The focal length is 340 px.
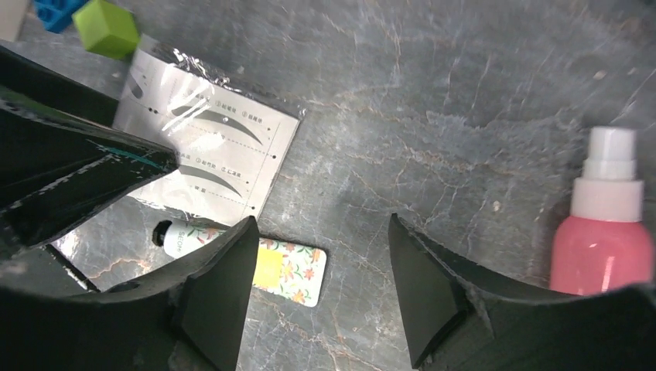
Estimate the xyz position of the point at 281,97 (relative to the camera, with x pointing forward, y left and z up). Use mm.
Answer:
(203, 27, 55)

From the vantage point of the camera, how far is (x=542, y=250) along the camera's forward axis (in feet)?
0.545

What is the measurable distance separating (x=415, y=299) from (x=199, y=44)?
0.204 m

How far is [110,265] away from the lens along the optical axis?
0.264 m

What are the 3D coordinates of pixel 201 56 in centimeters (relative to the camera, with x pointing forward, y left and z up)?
(21.8, 8.2, 8.6)

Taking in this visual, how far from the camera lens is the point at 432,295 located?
0.091 metres

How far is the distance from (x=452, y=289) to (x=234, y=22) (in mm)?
203

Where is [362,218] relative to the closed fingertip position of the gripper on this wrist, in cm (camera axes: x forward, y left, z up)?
(4.5, -2.2, -0.2)

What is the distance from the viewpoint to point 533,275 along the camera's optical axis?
16.8 cm

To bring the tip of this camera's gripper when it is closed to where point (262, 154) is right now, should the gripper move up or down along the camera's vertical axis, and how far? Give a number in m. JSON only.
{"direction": "up", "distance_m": 0.037}

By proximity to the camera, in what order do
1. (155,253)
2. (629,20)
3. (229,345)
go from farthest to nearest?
(155,253), (629,20), (229,345)

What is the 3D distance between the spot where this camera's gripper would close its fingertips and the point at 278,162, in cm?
7.1

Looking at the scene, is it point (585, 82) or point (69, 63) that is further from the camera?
point (69, 63)

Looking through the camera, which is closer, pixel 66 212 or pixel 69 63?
pixel 66 212

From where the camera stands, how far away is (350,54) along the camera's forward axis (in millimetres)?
187

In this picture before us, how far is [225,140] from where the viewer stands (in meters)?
0.209

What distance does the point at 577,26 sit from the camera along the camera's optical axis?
0.500 feet

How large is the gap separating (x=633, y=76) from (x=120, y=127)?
0.288 meters

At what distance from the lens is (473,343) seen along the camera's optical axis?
0.066 metres

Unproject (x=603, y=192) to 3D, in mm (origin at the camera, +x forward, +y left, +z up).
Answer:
(135, -113, -3)

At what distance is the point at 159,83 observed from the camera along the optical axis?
21.4 centimetres

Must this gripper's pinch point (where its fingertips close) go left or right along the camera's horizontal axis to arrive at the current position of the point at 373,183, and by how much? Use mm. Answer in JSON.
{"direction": "right", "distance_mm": 28}

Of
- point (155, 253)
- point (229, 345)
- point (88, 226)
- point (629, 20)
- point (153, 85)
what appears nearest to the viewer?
point (229, 345)

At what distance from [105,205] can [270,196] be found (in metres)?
0.088

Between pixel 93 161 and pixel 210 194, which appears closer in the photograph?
pixel 93 161

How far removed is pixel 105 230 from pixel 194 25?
172 millimetres

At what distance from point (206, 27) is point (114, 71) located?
86 millimetres
